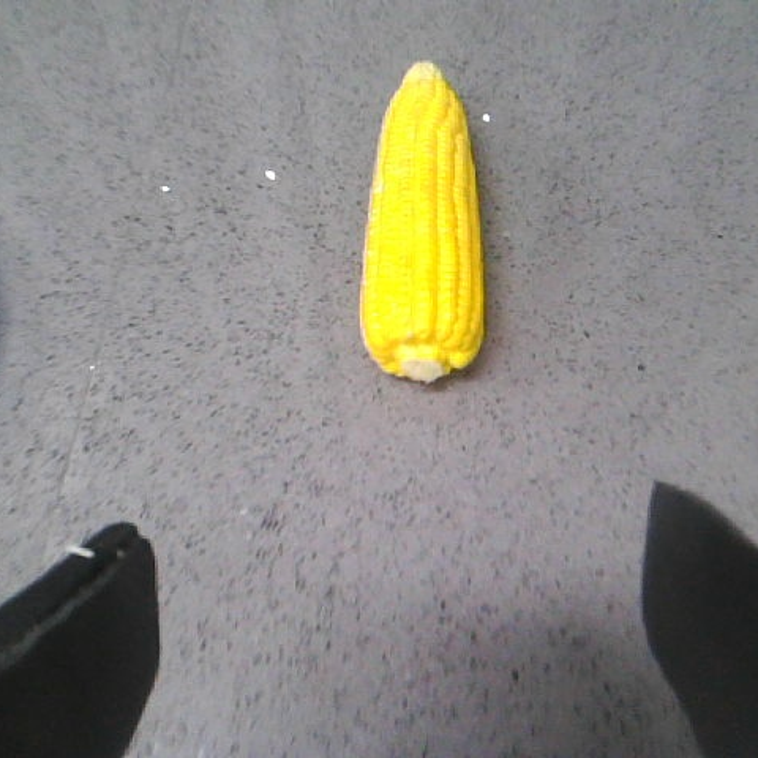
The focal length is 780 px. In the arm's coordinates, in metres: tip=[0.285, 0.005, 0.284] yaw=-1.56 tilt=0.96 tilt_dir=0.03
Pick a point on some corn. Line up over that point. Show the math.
Corn: pixel (420, 291)
Where the gripper would land: (426, 753)
Error right in the picture ≈ 0.005 m
Error up in the picture ≈ 0.156 m
Picture right, in the arm's axes = (cos(yaw), sin(yaw)) = (cos(-1.56), sin(-1.56)) = (0.011, -1.000)
Picture up, in the arm's axes = (-sin(yaw), cos(yaw)) = (1.000, 0.011)
Move = error right × picture right + error up × picture up = 0.005 × (0.011, -1.000) + 0.156 × (1.000, 0.011) = (0.156, -0.003) m
New position = tip + move = (0.285, 0.005) + (0.156, -0.003) = (0.441, 0.002) m
Length of the move = √(0.156² + (-0.003)²) = 0.156 m
Lined up before moving (within 0.02 m)? 0.156 ≥ 0.02, so no
